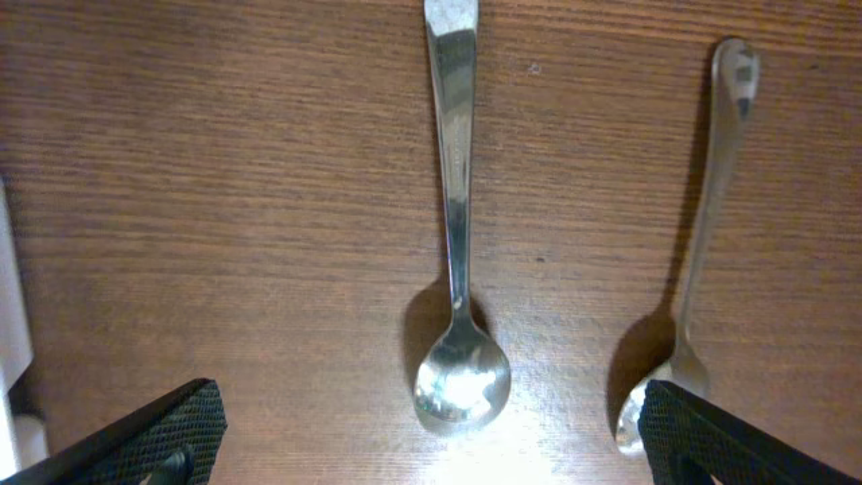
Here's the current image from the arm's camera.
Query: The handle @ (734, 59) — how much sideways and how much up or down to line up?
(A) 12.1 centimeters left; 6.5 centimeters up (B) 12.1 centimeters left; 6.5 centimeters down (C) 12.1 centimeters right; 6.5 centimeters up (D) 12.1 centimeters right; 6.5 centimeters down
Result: C
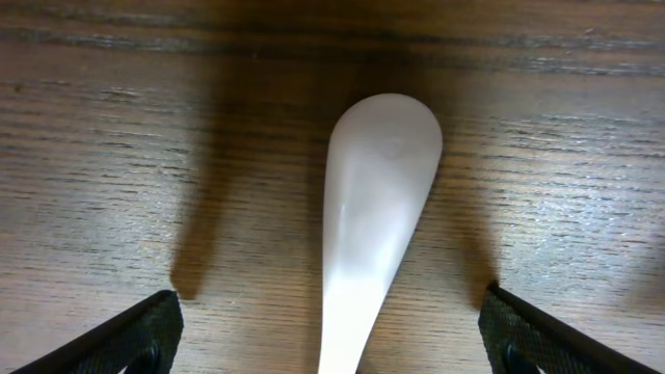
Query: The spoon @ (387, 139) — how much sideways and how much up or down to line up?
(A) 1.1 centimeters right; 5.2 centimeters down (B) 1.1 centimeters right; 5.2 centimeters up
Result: B
